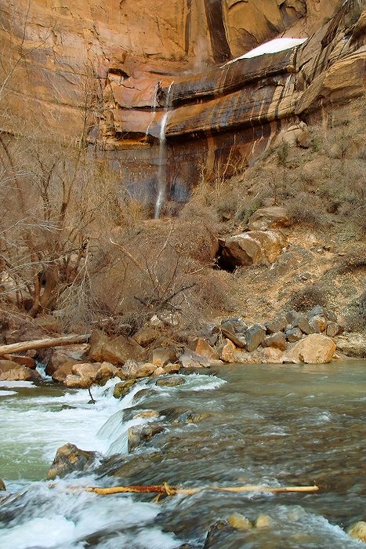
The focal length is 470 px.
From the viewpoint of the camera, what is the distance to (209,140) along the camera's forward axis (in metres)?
24.3

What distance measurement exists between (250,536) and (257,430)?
2.05 metres

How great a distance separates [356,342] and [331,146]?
10.0 m

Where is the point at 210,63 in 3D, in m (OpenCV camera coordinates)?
(1.76, -13.50, 30.30)

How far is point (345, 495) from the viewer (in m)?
3.03

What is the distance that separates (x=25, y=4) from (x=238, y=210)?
748 inches

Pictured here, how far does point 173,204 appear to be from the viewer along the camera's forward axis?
76.1ft

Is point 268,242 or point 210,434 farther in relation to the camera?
point 268,242

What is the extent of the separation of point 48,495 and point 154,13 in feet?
107

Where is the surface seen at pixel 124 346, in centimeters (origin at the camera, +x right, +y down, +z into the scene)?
(-116, 141, 928)

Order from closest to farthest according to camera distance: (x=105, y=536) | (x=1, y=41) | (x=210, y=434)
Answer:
(x=105, y=536)
(x=210, y=434)
(x=1, y=41)

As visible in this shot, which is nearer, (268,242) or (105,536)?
(105,536)

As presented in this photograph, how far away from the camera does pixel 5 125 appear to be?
11.5 metres

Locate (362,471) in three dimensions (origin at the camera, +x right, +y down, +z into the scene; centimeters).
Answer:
(128, 140, 337)

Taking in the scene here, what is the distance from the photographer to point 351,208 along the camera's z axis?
14.7 m

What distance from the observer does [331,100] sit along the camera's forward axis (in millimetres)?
18438

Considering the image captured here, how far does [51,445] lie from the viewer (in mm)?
5145

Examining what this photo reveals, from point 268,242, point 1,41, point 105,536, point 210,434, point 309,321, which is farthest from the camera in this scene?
point 1,41

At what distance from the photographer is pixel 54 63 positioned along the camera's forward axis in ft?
87.5

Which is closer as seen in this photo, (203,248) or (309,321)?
(309,321)

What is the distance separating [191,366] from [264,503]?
5.75 meters

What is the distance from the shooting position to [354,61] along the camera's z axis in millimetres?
17734

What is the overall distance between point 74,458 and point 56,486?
515 millimetres
